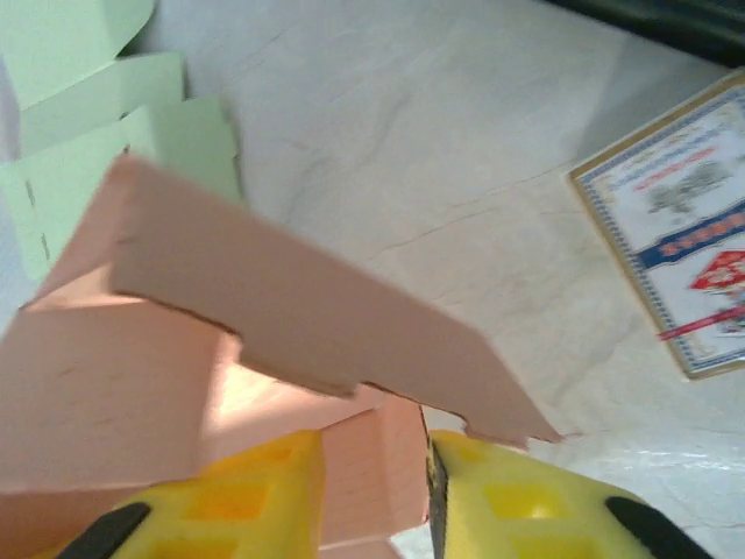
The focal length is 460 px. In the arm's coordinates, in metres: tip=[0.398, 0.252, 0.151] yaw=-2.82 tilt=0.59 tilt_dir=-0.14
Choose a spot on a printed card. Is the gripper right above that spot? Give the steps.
Printed card: pixel (680, 221)
Where the gripper would land: (526, 304)
Gap right in the picture: about 0.053 m
Gap up in the picture: about 0.040 m
Picture right, in the arm's axes = (cos(yaw), sin(yaw)) = (cos(-2.82), sin(-2.82)) = (-0.949, -0.316)
Picture up, in the arm's axes = (-sin(yaw), cos(yaw)) = (0.316, -0.949)
Move = gap right * picture right + gap up * picture up = 0.053 * (-0.949, -0.316) + 0.040 * (0.316, -0.949) = (-0.038, -0.055) m
Goal = tip + move = (0.398, 0.252) + (-0.038, -0.055) = (0.360, 0.197) m
Length of the move = sqrt((-0.038)^2 + (-0.055)^2) = 0.067 m
Lined up (within 0.02 m)? 0.067 >= 0.02, so no
